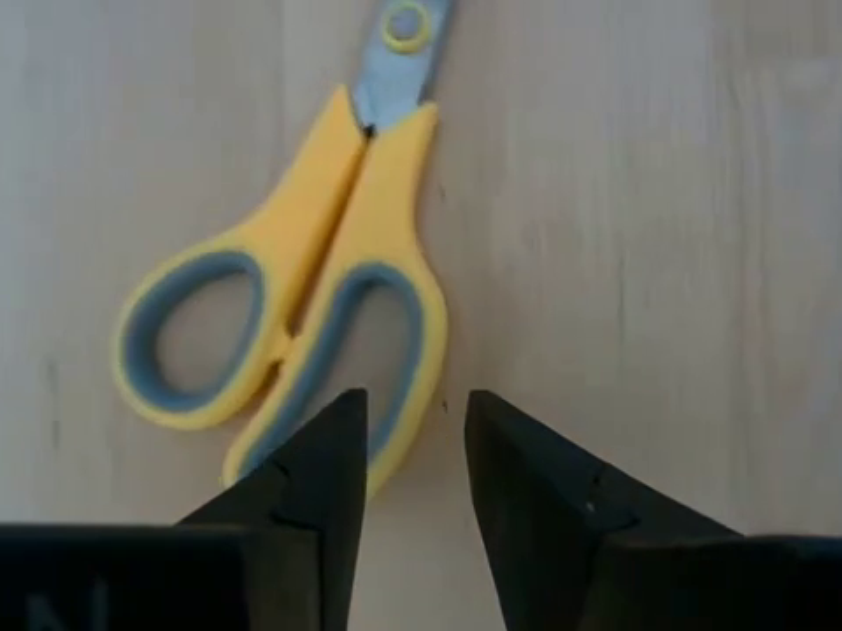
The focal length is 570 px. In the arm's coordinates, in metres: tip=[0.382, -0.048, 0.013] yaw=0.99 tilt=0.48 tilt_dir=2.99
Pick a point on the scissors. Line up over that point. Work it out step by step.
Scissors: pixel (328, 239)
Where the gripper would land: (428, 413)
Offset right in the picture ≈ -0.023 m
Offset up in the picture ≈ 0.040 m
Picture right, in the arm's axes = (cos(yaw), sin(yaw)) = (cos(0.99), sin(0.99)) = (0.549, 0.836)
Picture up, in the arm's axes = (-sin(yaw), cos(yaw)) = (-0.836, 0.549)
Move = offset right × picture right + offset up × picture up = -0.023 × (0.549, 0.836) + 0.040 × (-0.836, 0.549) = (-0.046, 0.003) m
Goal = tip + move = (0.382, -0.048) + (-0.046, 0.003) = (0.336, -0.045) m
Distance to move = √((-0.046)² + 0.003²) = 0.046 m
Lined up before the move (within 0.02 m)? 0.046 ≥ 0.02, so no
